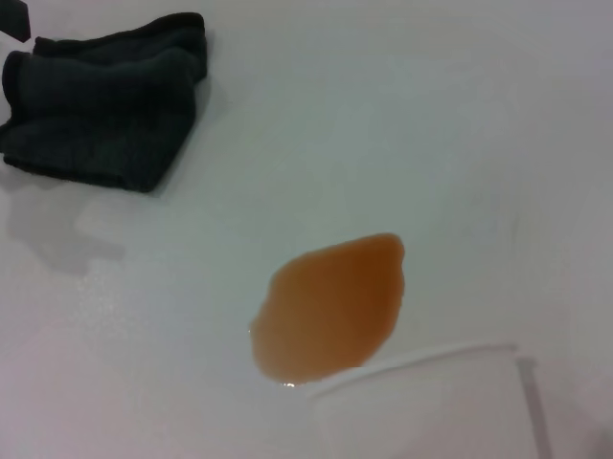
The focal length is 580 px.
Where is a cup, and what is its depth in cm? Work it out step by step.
Pixel: (421, 406)
Opposite edges: (312, 401), (525, 401)
Apparent span = 525 − 312 = 213 px
Actual span ≈ 8.1 cm
Distance from the camera = focal length × actual span / apparent span = 580 × 8.1 / 213 = 22.1 cm
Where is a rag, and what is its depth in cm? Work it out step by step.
Pixel: (106, 100)
Opposite edges: (8, 102), (195, 102)
Apparent span = 195 − 8 = 187 px
Actual span ≈ 9.8 cm
Distance from the camera = focal length × actual span / apparent span = 580 × 9.8 / 187 = 30.4 cm
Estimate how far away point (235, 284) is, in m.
0.265
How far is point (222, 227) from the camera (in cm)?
28.0
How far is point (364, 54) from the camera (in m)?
0.315
